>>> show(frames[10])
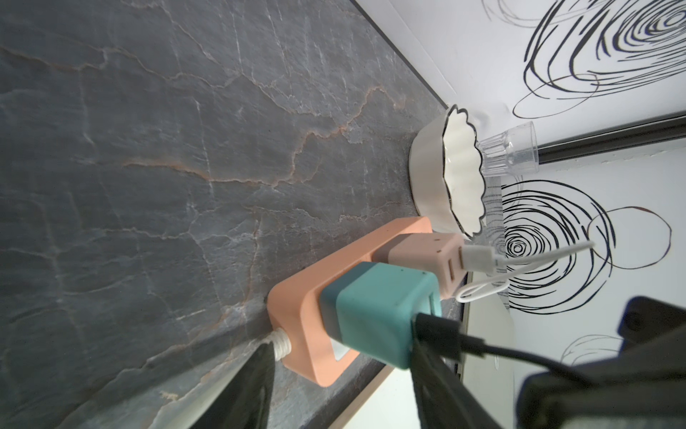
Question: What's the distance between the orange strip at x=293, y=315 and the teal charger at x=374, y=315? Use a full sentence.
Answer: The distance of the orange strip at x=293, y=315 from the teal charger at x=374, y=315 is about 43 millimetres.

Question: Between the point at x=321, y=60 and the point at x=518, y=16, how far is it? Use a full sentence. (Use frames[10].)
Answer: The direct distance between the point at x=518, y=16 and the point at x=321, y=60 works out to 269 millimetres.

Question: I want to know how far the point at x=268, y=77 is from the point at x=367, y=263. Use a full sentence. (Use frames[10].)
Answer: The distance separating the point at x=268, y=77 and the point at x=367, y=263 is roughly 120 millimetres.

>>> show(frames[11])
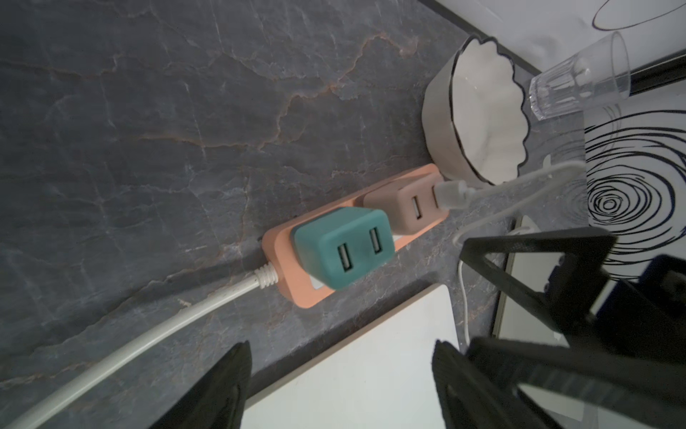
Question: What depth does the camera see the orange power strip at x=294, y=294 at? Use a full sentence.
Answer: The orange power strip at x=294, y=294 sits 144 millimetres from the camera.

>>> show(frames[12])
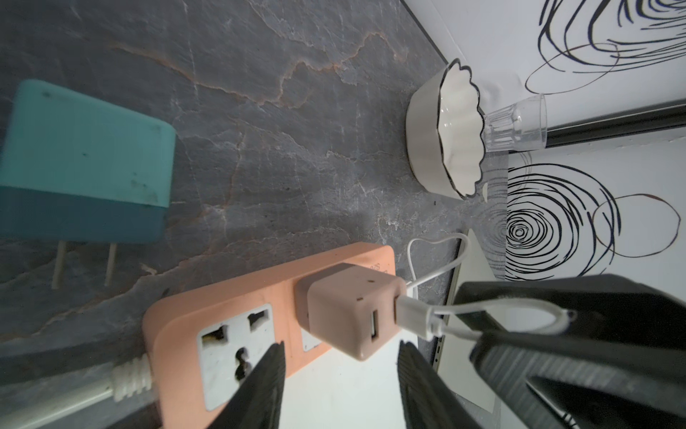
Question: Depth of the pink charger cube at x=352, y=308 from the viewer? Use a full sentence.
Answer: The depth of the pink charger cube at x=352, y=308 is 98 millimetres.

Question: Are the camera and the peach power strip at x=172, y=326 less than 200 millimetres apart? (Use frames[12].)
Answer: yep

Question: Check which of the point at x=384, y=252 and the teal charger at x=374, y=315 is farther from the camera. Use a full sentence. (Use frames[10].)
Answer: Of the point at x=384, y=252 and the teal charger at x=374, y=315, the one farther from the camera is the point at x=384, y=252.

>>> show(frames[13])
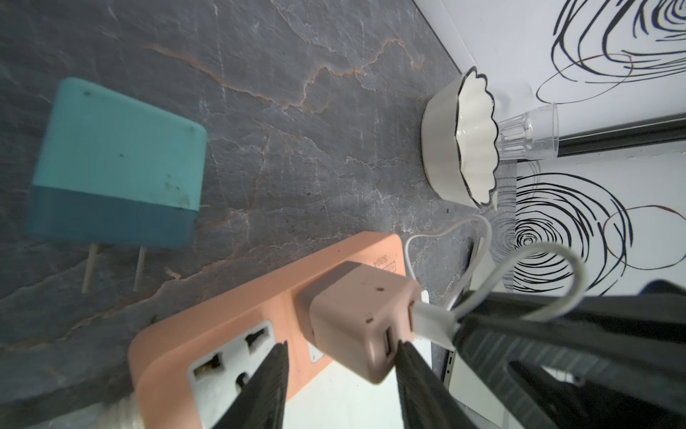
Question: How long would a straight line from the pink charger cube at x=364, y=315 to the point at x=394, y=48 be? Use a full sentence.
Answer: Measured in 3D, the distance from the pink charger cube at x=364, y=315 to the point at x=394, y=48 is 235 millimetres.

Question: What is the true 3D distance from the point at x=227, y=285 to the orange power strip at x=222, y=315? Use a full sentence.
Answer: The estimated distance from the orange power strip at x=222, y=315 to the point at x=227, y=285 is 27 millimetres.

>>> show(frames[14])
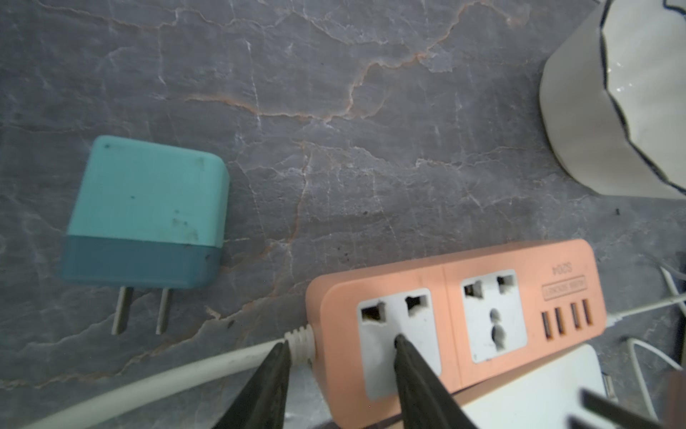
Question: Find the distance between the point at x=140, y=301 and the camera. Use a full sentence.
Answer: The depth of the point at x=140, y=301 is 97 millimetres.

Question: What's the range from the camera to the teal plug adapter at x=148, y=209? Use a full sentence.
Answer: Seen from the camera, the teal plug adapter at x=148, y=209 lies at a depth of 79 millimetres.

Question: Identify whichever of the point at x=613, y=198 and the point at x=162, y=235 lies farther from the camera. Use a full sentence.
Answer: Of the point at x=613, y=198 and the point at x=162, y=235, the more distant from the viewpoint is the point at x=613, y=198.

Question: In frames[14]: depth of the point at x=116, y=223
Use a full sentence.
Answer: The point at x=116, y=223 has a depth from the camera of 75 millimetres.

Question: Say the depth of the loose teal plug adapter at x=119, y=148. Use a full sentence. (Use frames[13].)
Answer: Along the camera's viewing axis, the loose teal plug adapter at x=119, y=148 is 76 millimetres out.

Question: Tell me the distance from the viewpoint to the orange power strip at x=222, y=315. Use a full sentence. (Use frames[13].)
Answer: Measured from the camera, the orange power strip at x=222, y=315 is 99 millimetres away.

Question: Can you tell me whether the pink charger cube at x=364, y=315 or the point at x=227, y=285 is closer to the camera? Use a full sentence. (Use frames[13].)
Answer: Out of the pink charger cube at x=364, y=315 and the point at x=227, y=285, closest to the camera is the pink charger cube at x=364, y=315.

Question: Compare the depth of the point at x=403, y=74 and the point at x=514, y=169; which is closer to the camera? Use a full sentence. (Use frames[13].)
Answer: In the depth comparison of the point at x=403, y=74 and the point at x=514, y=169, the closer one is the point at x=403, y=74.

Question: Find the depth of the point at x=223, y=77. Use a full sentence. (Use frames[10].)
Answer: The point at x=223, y=77 has a depth from the camera of 127 millimetres.

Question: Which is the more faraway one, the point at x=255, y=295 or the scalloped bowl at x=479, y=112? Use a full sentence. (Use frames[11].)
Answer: Of the point at x=255, y=295 and the scalloped bowl at x=479, y=112, the camera is farther from the scalloped bowl at x=479, y=112.

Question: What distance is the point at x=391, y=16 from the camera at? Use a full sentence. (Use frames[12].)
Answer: In camera coordinates, the point at x=391, y=16 has a depth of 246 millimetres.

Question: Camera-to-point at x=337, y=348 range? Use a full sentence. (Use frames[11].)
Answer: The distance from the camera to the point at x=337, y=348 is 179 millimetres.

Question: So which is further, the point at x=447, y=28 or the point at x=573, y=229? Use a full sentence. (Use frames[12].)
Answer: As for the point at x=447, y=28 and the point at x=573, y=229, the farther away is the point at x=573, y=229.

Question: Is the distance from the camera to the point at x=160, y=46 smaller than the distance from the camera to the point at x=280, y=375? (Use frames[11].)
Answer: yep

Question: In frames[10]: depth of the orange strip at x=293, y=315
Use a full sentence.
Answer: The camera sees the orange strip at x=293, y=315 at a depth of 117 millimetres.

